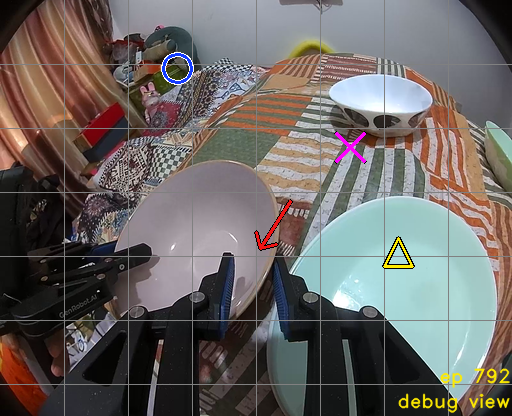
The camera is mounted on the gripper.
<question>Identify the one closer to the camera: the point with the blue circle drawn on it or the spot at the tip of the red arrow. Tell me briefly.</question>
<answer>That's the spot at the tip of the red arrow.</answer>
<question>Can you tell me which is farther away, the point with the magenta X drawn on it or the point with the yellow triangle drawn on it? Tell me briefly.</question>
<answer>The point with the magenta X drawn on it is further.</answer>
